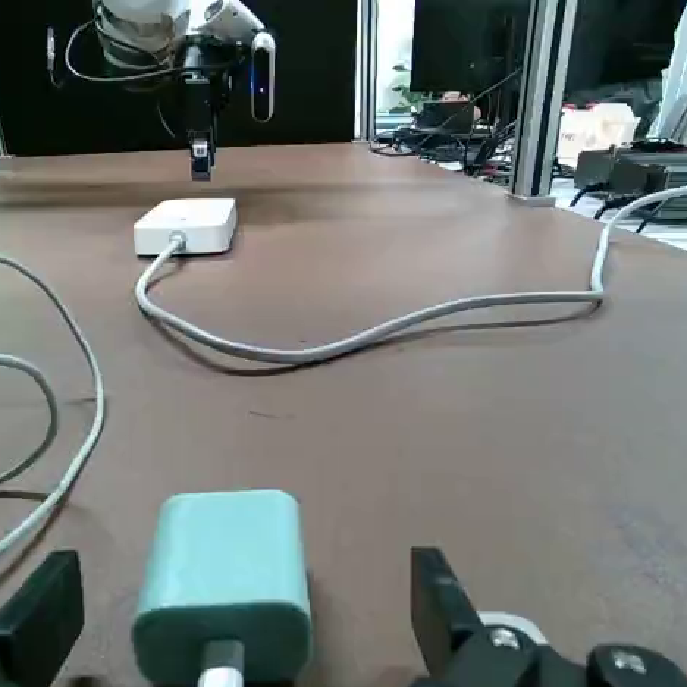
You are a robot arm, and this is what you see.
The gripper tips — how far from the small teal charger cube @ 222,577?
0.020 meters
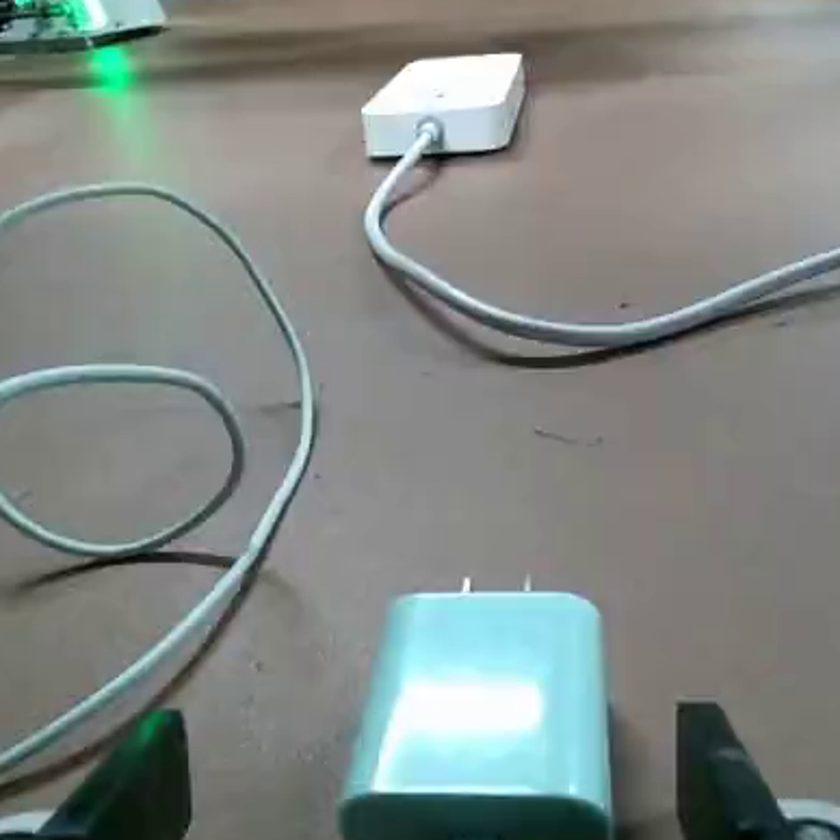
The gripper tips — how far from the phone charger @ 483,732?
0.027 meters
